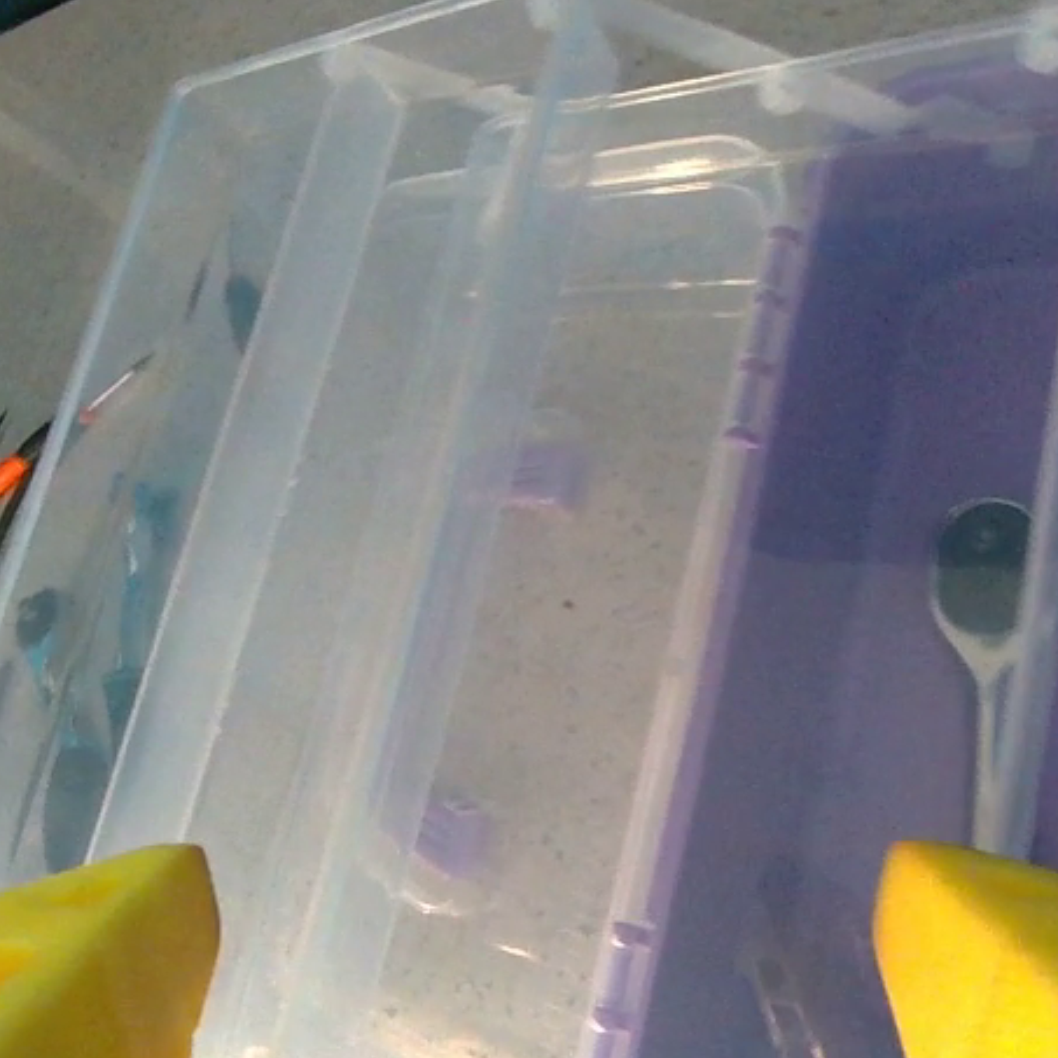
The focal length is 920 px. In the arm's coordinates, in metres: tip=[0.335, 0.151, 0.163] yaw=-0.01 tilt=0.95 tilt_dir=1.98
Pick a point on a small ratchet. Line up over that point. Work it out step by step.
Small ratchet: pixel (984, 589)
Spot straight below the gripper: (859, 900)
Gap right in the picture ≈ 0.039 m
Gap up in the picture ≈ 0.069 m
Picture right, in the arm's axes = (cos(yaw), sin(yaw)) = (cos(-0.01), sin(-0.01)) = (1.000, -0.010)
Picture up, in the arm's axes = (-sin(yaw), cos(yaw)) = (0.010, 1.000)
Move = gap right · picture right + gap up · picture up = 0.039 · (1.000, -0.010) + 0.069 · (0.010, 1.000) = (0.040, 0.069) m
Goal = tip + move = (0.335, 0.151) + (0.040, 0.069) = (0.375, 0.220) m
Length of the move = √(0.040² + 0.069²) = 0.080 m
Lined up before moving (within 0.02 m)? 0.080 ≥ 0.02, so no
